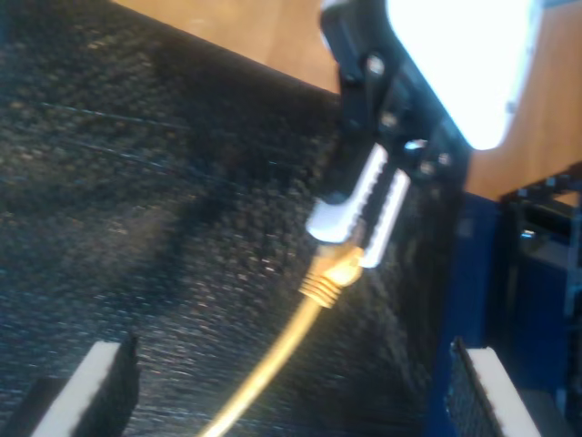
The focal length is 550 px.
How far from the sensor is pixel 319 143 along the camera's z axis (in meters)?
0.575

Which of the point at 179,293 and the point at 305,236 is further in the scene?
the point at 305,236

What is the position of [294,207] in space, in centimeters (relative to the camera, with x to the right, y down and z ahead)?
(-0.4, -1.0, 55.6)

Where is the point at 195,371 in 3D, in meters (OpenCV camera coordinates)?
(-0.091, 0.139, 0.498)

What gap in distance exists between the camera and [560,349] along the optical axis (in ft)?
1.772

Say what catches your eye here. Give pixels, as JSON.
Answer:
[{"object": "cable", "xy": [320, 282]}]

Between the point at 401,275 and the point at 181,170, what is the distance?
252 millimetres

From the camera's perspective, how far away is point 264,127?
0.557 m

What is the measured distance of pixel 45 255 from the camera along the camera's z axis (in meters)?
0.474

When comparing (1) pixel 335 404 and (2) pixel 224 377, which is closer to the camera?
(2) pixel 224 377

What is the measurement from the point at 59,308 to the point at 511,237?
505 millimetres

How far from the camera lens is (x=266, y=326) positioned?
0.529 meters

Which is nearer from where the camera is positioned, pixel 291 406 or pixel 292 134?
pixel 291 406

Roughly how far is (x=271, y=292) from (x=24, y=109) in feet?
0.901

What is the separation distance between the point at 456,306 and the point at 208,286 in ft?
0.985

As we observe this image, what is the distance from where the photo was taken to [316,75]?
70.9 cm

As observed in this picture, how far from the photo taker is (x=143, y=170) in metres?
0.510

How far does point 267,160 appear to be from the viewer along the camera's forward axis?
21.75 inches
